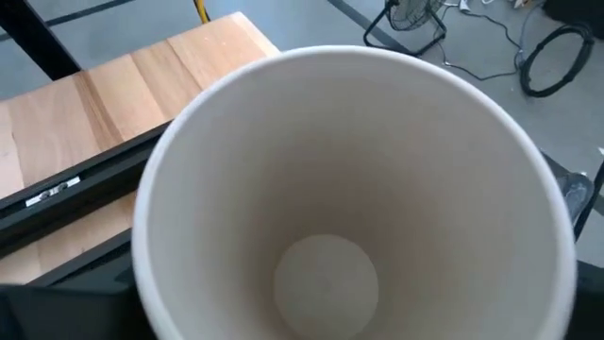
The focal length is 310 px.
What's the extra depth of pixel (55, 155) beyond pixel (306, 257)?
~6.3 centimeters
Find the distance between pixel (332, 41) and the camera.
~155.2 centimeters
I want to know how far pixel (219, 42) is from the camera.
~25.4 centimeters
Checking: how far is pixel (377, 302) from my camera right now?
~13.1 centimeters
Does pixel (74, 194) fall at a range of less than 6.7 centimeters from the camera? Answer yes or no.
no
